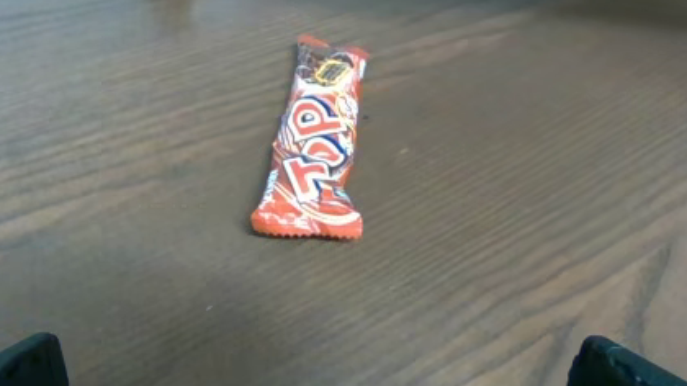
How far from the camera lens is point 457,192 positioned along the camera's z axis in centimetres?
30.1

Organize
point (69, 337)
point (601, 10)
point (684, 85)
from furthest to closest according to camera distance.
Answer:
point (601, 10) > point (684, 85) > point (69, 337)

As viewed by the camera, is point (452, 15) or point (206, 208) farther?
point (452, 15)

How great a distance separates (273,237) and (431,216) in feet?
0.278

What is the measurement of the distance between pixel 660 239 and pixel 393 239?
143 mm

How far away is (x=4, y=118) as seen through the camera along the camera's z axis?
0.316 m

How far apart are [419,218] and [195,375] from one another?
0.449 ft

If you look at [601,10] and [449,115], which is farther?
[601,10]

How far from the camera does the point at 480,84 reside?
1.203ft

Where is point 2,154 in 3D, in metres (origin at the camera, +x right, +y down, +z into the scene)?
(-0.199, -0.022, 0.297)

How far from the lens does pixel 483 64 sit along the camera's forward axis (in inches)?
15.01

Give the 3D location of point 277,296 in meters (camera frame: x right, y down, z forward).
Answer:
(-0.031, 0.049, 0.251)

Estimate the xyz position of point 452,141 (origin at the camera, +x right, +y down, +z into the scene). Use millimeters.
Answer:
(66, -32, 328)

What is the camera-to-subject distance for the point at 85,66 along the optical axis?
355mm

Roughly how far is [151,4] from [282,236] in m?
0.252

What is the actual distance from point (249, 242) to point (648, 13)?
38.5cm

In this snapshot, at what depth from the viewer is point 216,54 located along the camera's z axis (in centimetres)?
37.2

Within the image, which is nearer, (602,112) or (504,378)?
(504,378)

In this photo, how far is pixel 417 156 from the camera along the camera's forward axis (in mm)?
318

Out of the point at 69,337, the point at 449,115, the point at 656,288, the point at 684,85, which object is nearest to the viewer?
the point at 69,337

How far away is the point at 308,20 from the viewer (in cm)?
40.7

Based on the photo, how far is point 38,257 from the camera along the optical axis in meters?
0.255

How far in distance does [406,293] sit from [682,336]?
0.419 ft
